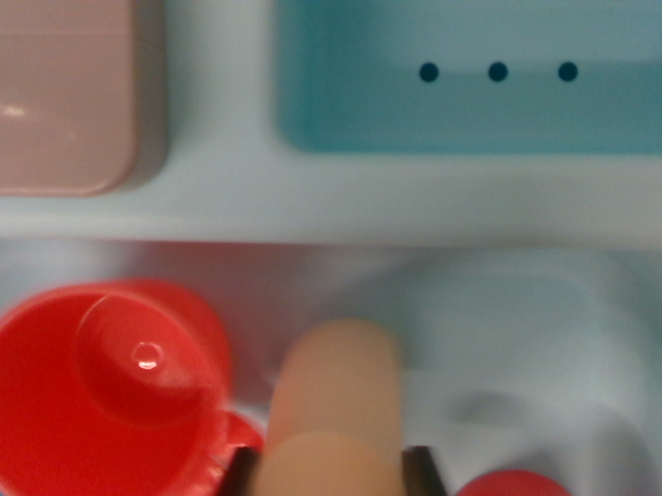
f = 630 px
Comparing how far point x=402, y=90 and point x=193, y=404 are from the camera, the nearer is point x=402, y=90.
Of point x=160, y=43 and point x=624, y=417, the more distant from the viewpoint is point x=624, y=417.
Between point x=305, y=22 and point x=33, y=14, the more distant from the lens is point x=305, y=22.
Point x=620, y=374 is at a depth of 17 centimetres.
